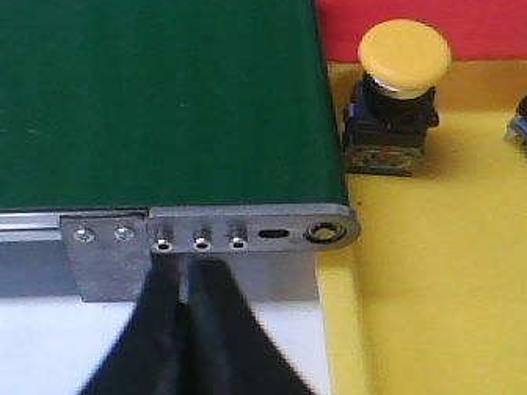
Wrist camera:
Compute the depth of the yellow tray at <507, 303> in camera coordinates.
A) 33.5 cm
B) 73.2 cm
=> A)
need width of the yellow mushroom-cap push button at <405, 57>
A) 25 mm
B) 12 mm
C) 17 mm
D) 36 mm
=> D)
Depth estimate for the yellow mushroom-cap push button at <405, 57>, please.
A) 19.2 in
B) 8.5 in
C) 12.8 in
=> C)
